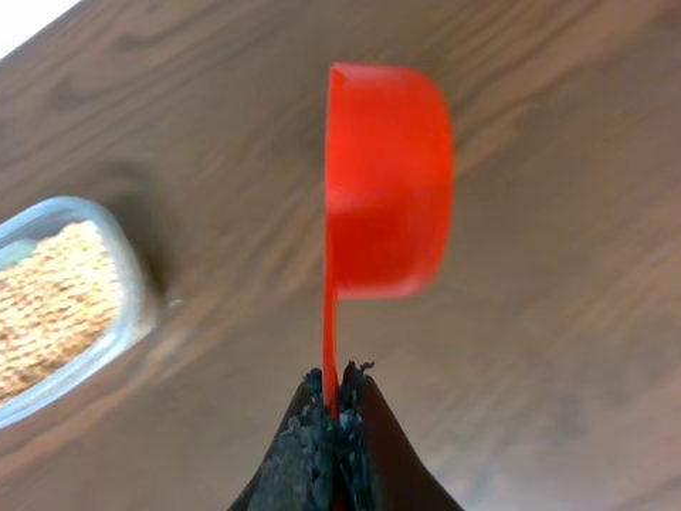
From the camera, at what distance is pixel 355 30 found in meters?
0.377

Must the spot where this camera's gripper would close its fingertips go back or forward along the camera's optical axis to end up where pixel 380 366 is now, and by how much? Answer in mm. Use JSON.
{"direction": "forward", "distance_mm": 224}

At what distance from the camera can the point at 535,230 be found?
1.053 ft

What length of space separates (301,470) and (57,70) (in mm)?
483

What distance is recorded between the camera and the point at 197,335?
344 mm

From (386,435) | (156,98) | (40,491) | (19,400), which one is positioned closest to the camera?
(386,435)

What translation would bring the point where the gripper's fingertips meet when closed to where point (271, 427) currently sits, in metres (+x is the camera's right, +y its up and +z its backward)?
(-0.045, -0.087, -0.228)

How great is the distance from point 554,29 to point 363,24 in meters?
0.146

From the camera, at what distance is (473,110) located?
34.6 cm

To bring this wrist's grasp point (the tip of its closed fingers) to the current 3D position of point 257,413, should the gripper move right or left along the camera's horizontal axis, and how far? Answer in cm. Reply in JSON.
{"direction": "left", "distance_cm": 5.6}

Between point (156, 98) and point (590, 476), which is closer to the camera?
point (590, 476)

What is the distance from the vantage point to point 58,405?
0.351 m

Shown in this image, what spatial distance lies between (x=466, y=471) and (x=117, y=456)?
250 mm

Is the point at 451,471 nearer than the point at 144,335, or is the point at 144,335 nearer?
the point at 451,471

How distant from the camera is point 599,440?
289 millimetres

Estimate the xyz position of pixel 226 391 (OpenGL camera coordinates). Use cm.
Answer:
(-8.3, -9.9, -33.2)

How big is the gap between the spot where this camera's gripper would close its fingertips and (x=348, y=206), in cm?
4.6

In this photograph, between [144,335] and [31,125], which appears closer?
[144,335]

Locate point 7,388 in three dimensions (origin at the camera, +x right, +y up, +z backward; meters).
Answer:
(-0.222, -0.089, -0.298)

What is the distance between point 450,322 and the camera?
1.041 ft

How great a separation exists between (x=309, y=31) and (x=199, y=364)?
0.929 feet

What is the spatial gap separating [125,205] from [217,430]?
19.7 centimetres

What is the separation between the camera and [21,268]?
12.56 inches

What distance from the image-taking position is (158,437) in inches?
13.13

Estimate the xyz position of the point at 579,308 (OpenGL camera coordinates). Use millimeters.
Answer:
(157, -35, -307)

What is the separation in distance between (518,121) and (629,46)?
0.097 metres

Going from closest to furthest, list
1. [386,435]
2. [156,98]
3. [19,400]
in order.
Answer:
[386,435]
[19,400]
[156,98]
